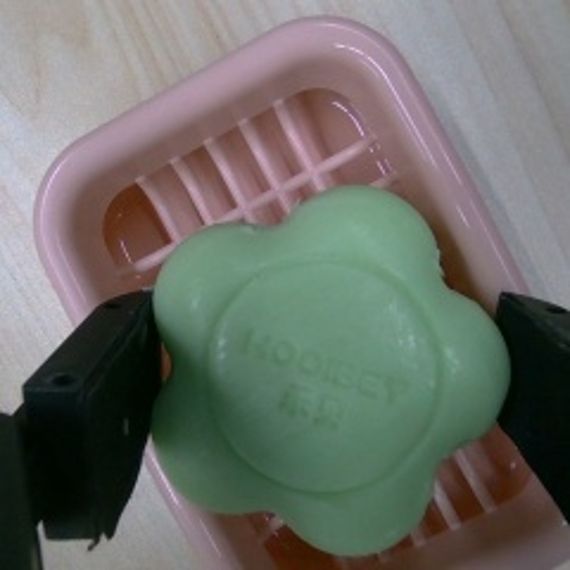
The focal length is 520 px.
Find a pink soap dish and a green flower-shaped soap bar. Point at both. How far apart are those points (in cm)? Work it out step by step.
Pink soap dish: pixel (302, 117), depth ≈ 11.6 cm
Green flower-shaped soap bar: pixel (340, 378), depth ≈ 7.2 cm
Difference across the image ≈ 5.1 cm
Depth difference = 11.6 - 7.2 = 4.4 cm
Distance = sqrt(difference across the image^2 + depth difference^2) = sqrt(5.1^2 + 4.4^2) = 6.7 cm
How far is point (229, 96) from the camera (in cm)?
10.4
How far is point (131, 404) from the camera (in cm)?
7.8
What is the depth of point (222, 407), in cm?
7.5
